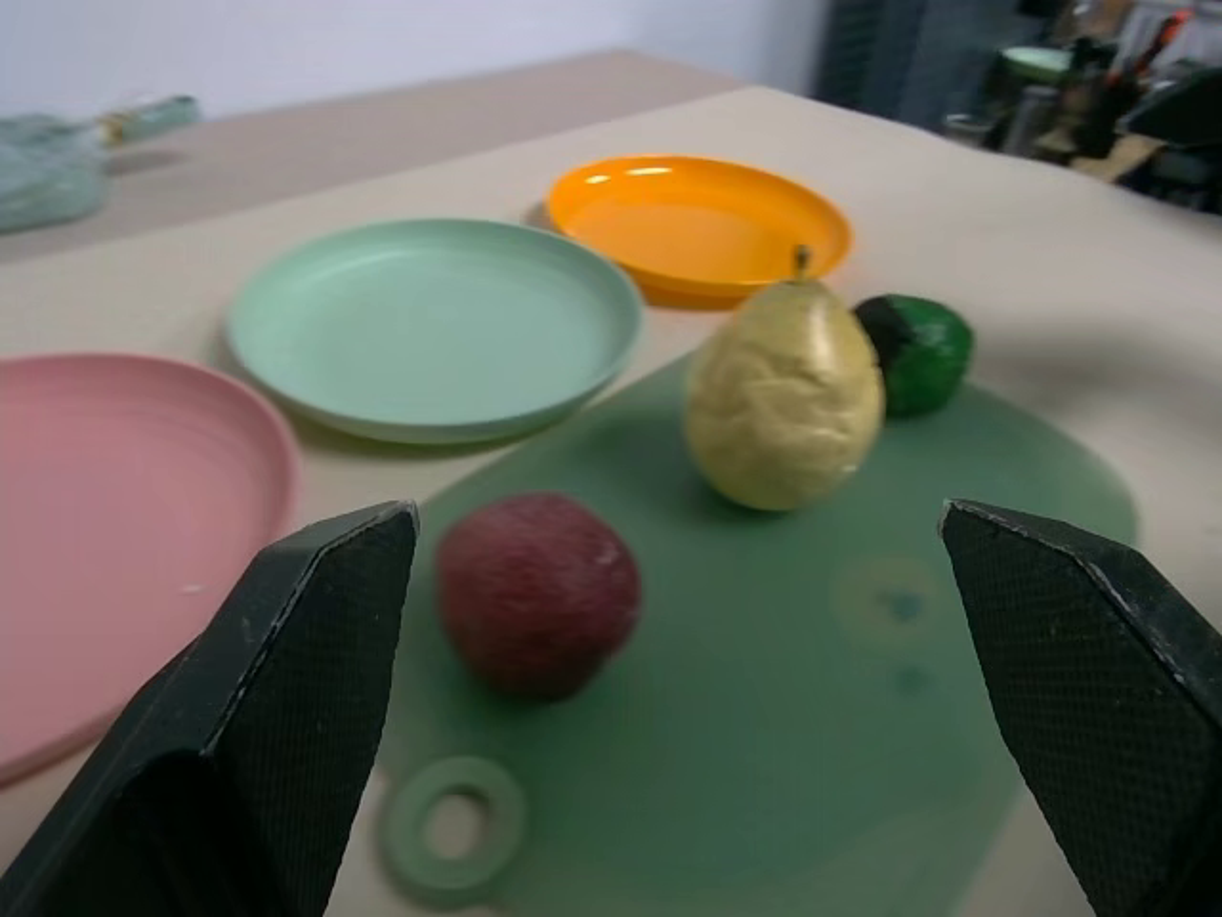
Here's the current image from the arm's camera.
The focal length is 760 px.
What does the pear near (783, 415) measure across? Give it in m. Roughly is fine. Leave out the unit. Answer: 0.07
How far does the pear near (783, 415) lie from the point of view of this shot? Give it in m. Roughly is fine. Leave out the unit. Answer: 0.25
